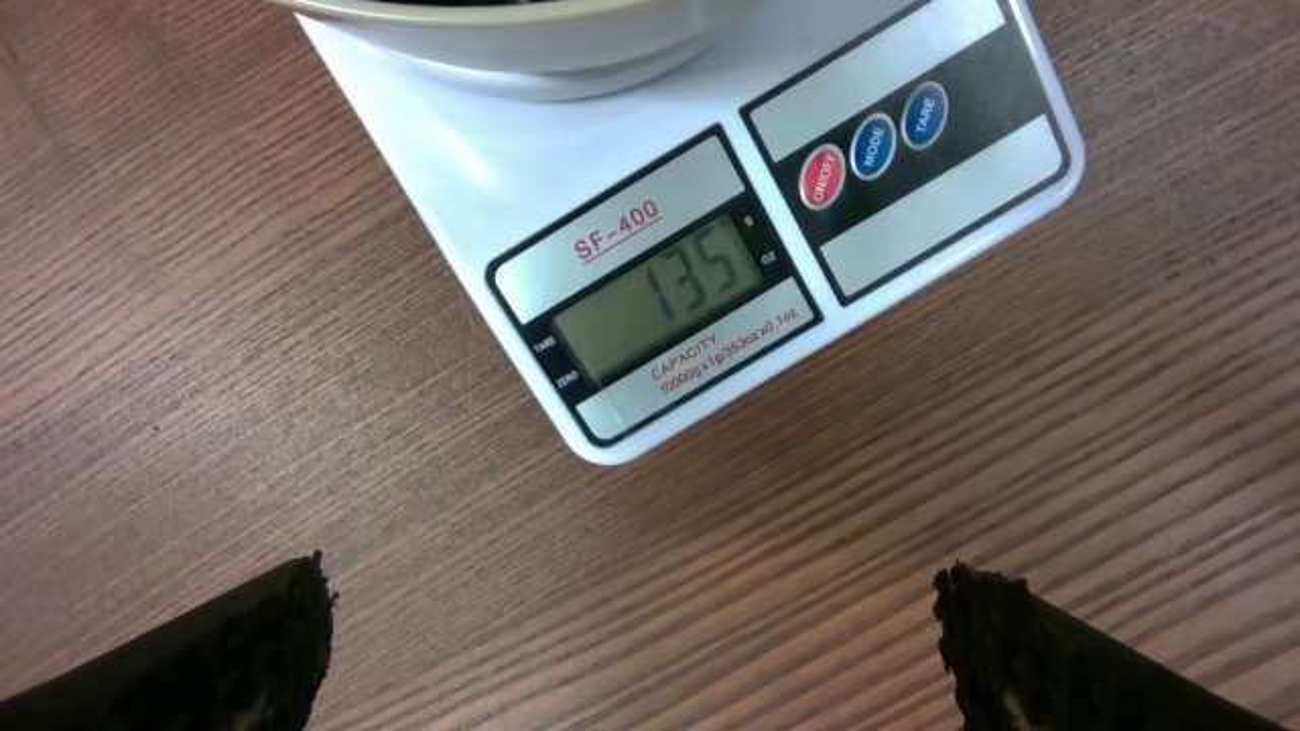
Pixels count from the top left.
* **the display at column 697, row 277 estimated length (mm):** 50
* **the display at column 697, row 277 breadth (mm):** 20
* **the display at column 697, row 277 depth (mm):** 164
* **spatial distance the display at column 697, row 277 to the scale at column 683, row 222 (mm):** 14
